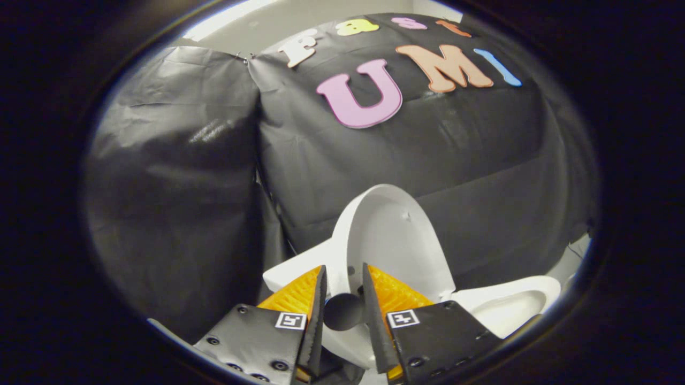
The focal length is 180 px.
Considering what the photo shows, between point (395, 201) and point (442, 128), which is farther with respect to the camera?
point (442, 128)

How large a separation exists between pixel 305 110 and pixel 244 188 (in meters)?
0.422

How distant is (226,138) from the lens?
46.7 cm

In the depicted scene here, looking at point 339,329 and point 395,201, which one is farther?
point 395,201

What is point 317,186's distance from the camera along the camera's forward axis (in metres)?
0.648

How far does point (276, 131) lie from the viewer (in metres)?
0.656

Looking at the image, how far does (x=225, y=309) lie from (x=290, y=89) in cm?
94.4

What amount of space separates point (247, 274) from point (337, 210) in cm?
40.3

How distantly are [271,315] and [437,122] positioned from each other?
0.650m

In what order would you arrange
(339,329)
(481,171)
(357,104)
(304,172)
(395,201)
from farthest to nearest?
(304,172) → (357,104) → (481,171) → (395,201) → (339,329)

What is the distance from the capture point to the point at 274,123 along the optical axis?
651mm

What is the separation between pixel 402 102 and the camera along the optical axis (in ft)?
1.619

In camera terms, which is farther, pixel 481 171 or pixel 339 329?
pixel 481 171

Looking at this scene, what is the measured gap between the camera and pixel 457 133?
0.464m

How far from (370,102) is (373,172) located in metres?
0.297

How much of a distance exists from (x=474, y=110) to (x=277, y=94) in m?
0.810

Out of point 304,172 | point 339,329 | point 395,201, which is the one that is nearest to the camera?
point 339,329

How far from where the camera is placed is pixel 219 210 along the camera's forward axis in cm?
39.6

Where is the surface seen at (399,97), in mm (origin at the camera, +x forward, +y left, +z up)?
(485, -183, 403)

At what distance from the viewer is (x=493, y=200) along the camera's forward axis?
460 millimetres

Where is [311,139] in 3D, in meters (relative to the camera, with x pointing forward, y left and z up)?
(0.633, 0.134, 0.268)

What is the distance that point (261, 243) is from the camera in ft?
1.679

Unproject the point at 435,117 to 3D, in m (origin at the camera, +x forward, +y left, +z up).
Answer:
(0.474, -0.300, 0.316)
